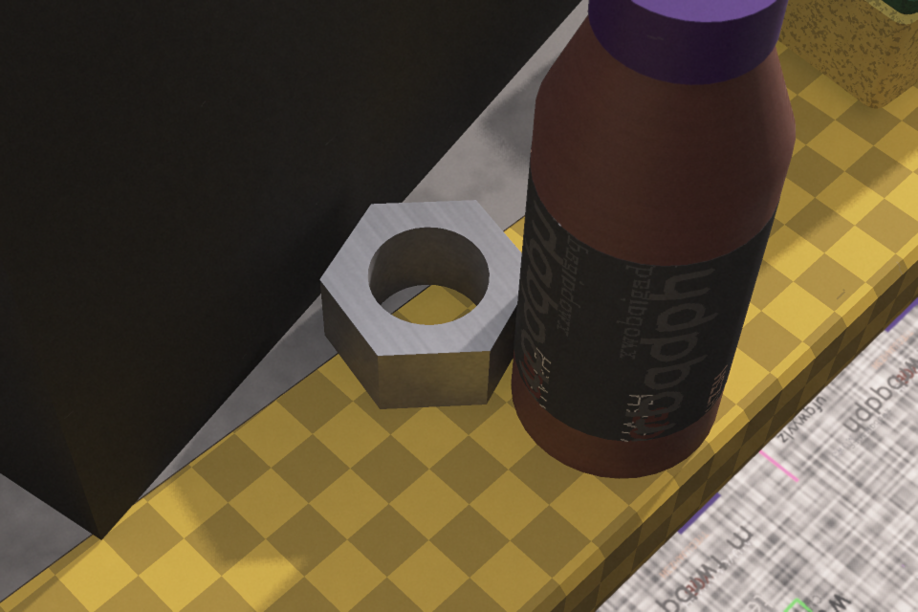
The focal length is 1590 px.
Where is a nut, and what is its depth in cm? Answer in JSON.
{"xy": [418, 258], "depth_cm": 34.1}
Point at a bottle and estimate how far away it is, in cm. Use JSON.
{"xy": [646, 227], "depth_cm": 25.6}
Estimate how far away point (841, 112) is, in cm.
38.2
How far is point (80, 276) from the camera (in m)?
0.258
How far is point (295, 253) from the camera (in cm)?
32.5
